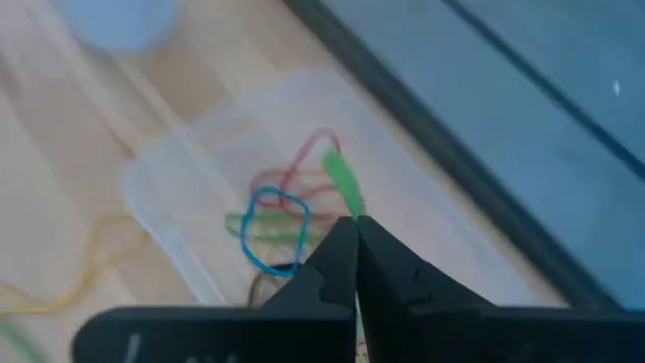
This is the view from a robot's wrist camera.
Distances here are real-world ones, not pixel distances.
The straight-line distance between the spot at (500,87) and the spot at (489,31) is 7.0cm.
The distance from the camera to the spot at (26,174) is 24.3cm.
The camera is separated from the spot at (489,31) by 37.7cm.
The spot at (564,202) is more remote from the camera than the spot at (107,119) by 4.5cm.
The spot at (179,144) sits 27.2cm from the camera.
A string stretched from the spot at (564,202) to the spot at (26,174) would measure 41.9cm.
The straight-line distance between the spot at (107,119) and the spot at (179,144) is 5.8cm.
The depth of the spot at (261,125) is 29.0cm.
